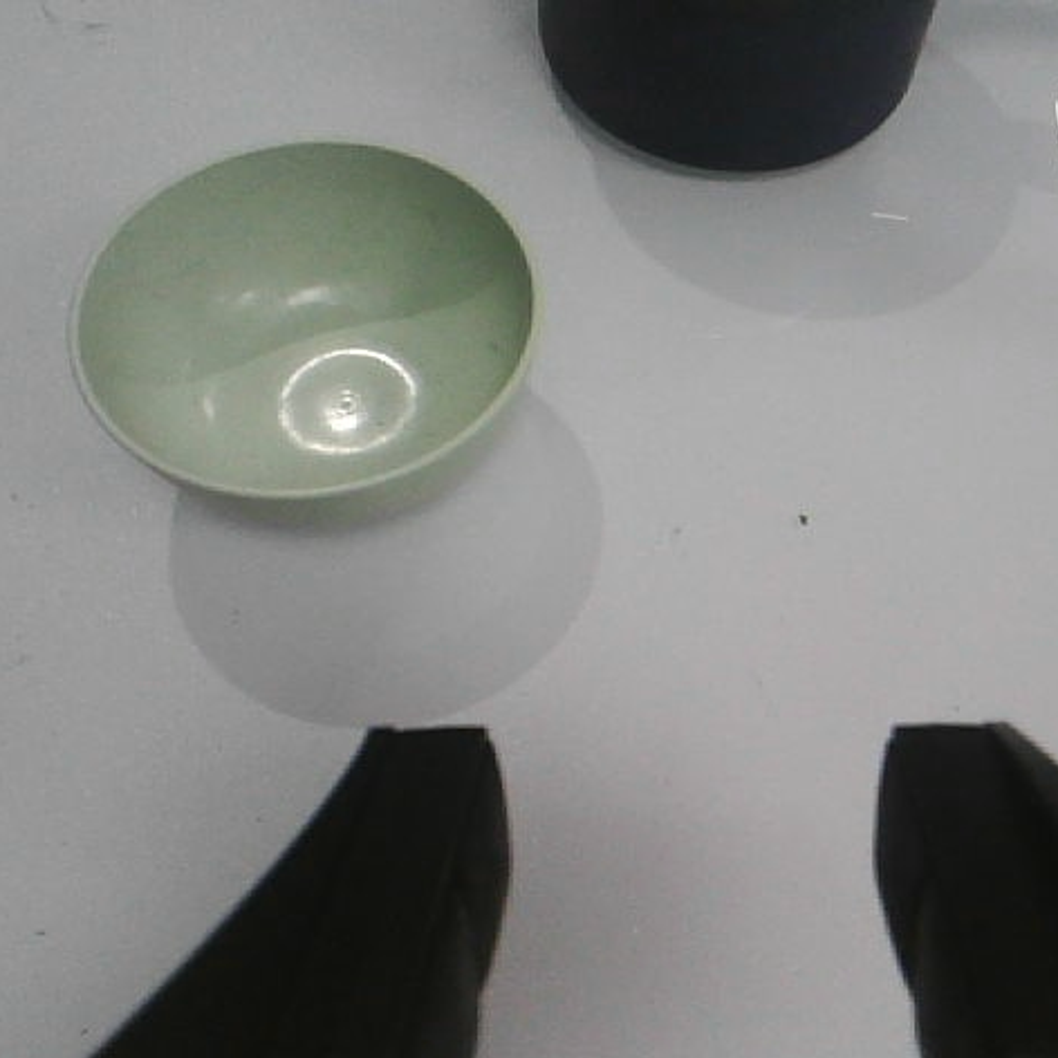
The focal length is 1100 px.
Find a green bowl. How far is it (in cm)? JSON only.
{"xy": [305, 323], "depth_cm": 40.0}
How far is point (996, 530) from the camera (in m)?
0.38
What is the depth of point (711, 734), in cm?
33.4
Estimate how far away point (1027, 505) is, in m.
0.38
